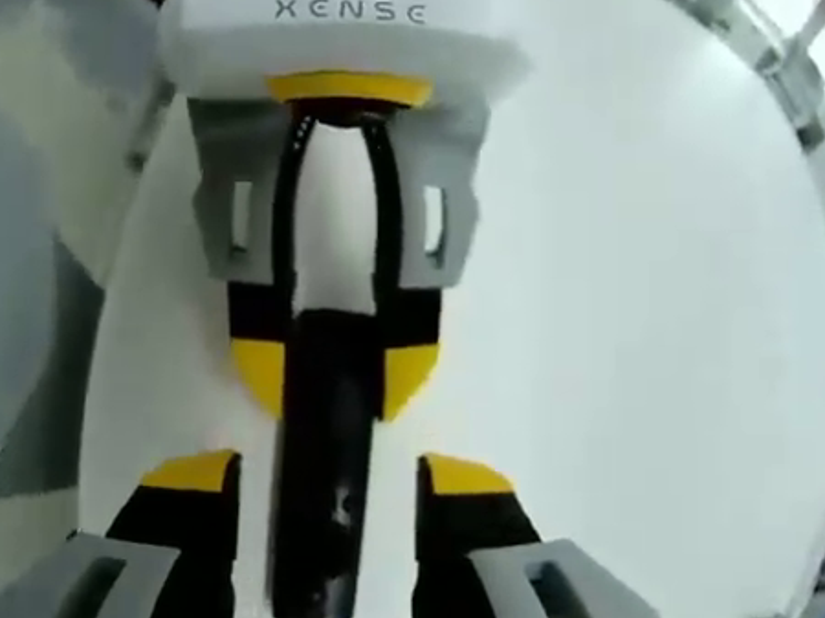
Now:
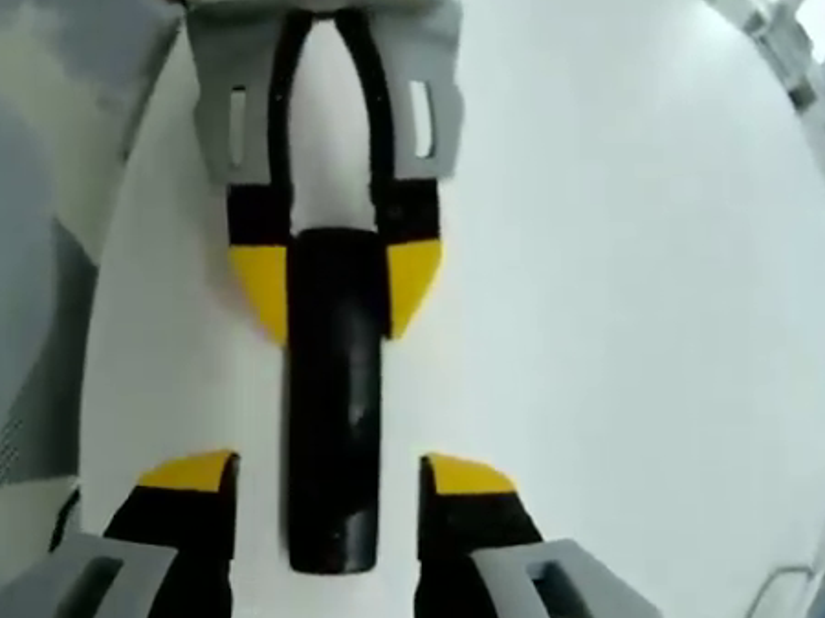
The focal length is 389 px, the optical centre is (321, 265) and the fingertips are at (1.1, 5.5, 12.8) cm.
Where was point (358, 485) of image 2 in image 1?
[339, 554]
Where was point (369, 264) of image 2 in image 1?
[367, 355]
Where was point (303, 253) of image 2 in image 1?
[301, 340]
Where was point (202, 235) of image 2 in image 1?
[202, 307]
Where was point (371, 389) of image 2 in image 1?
[359, 470]
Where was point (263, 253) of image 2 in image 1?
[261, 347]
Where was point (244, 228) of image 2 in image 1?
[244, 321]
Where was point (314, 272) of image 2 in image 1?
[312, 357]
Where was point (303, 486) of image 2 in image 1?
[290, 549]
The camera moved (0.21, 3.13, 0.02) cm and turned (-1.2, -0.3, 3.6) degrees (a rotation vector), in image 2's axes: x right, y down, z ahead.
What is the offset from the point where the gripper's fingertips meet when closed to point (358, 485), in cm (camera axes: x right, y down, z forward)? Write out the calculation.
Same point in image 1: (339, 554)
Lens distortion: too large to triangulate
Depth by eye: about 13.4 cm
Right of the camera: about 1.4 cm
Down from the camera: about 8.6 cm
Offset = (right, down, depth) - fingertips = (1.4, 8.6, 13.4) - (1.1, 5.5, 12.8) = (0.3, 3.1, 0.6) cm
Between the fingers? no
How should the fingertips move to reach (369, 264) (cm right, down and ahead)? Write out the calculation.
Same point in image 1: (367, 355)
Lens distortion: small
With the camera's turn undone = (367, 355) rotated by (1.2, 0.3, -3.6) degrees = (374, 343)
Disparity in y = 343 - 264 = 79 px
Pixels from centre = 343 - 265 = 78 px
Depth = (focal length * move down - pixels from centre * move ahead) / disparity = (389 * 3.13 - 78 * 0.02) / 79 = (1217.57 - 1.56) / 79 = 1216.01 / 79 = 15.4 cm
Right of the camera = (x - centre x) * depth / focal length = (369 - 321) * 15.4 / 389 = 1.9 cm
Down from the camera = (y - centre y) * depth / focal length = (264 - 265) * 15.4 / 389 = 0.0 cm
Offset = (right, down, depth) - fingertips = (1.9, 0.0, 15.4) - (1.1, 5.5, 12.8) = (0.8, -5.5, 2.6) cm
Between the fingers? no
